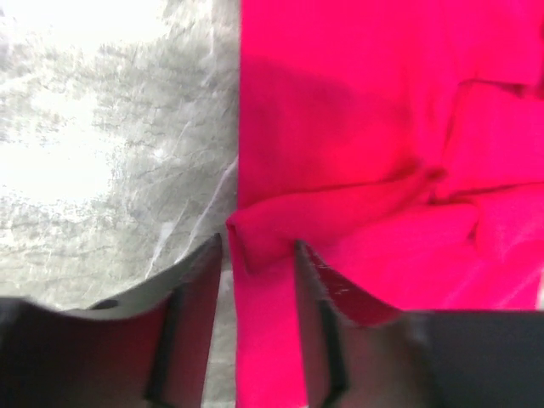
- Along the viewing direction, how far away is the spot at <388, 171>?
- 18.4 centimeters.
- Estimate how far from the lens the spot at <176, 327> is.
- 7.8 centimeters or so.
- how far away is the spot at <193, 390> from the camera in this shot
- Estimated at 9.6 centimeters.
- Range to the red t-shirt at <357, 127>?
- Its depth is about 17.1 centimeters.
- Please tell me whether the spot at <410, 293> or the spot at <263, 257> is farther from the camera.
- It's the spot at <410, 293>.
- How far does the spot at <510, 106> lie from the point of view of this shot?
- About 18.9 centimeters from the camera.
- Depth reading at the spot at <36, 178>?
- It's roughly 14.2 centimeters from the lens.
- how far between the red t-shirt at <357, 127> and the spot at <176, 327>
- 13.3 centimeters or so.
